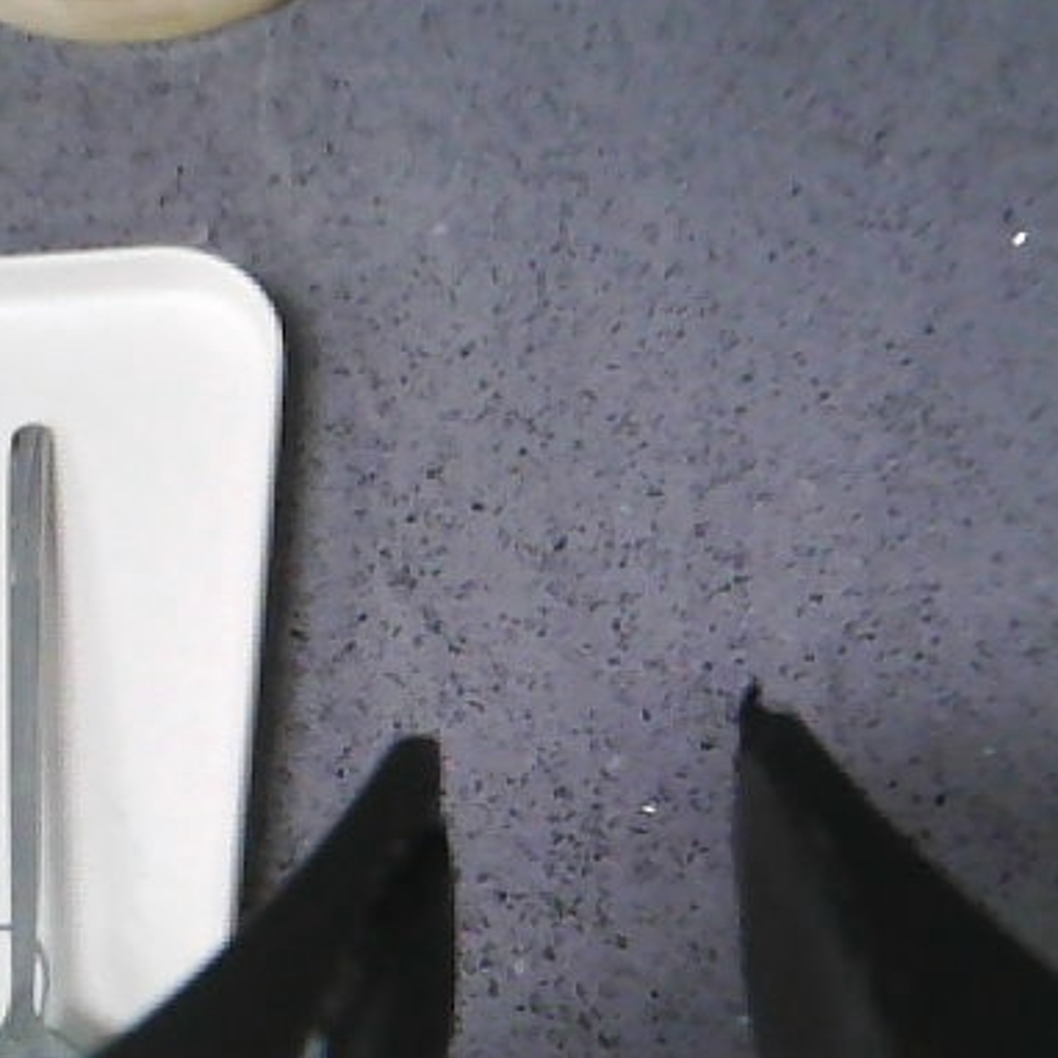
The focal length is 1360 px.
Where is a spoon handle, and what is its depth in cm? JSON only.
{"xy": [31, 450], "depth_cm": 32.5}
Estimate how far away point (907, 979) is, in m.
0.075
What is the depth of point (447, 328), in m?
0.337
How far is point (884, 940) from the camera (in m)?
0.079
